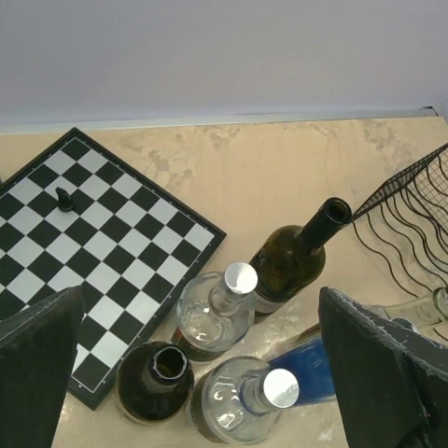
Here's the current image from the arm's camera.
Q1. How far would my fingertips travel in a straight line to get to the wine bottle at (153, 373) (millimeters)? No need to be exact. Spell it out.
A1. one hundred fifty-eight millimetres

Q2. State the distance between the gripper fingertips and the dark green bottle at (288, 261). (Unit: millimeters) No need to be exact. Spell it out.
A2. three hundred seven millimetres

